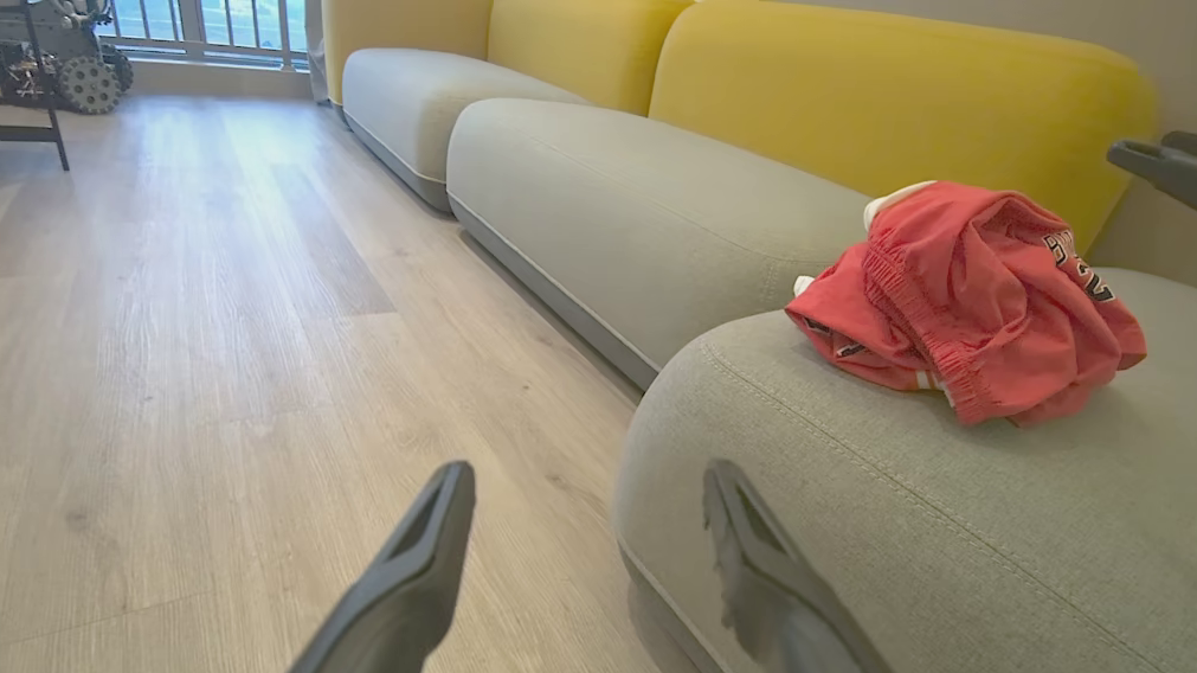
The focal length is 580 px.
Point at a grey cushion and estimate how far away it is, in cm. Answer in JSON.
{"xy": [1094, 566], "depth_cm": 30.0}
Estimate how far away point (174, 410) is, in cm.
82.1
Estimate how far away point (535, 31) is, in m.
2.15
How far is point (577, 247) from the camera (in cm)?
105.1
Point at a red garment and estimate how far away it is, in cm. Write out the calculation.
Position in the image: (963, 306)
Opposite edges: (884, 385), (1072, 237)
Size in pixels = sqrt((1072 - 884)^2 + (385 - 237)^2) = 239 px
Actual size ≈ 15.3 cm
Depth = focal length * actual size / size in pixels = 580 * 15.3 / 239 = 37.1 cm
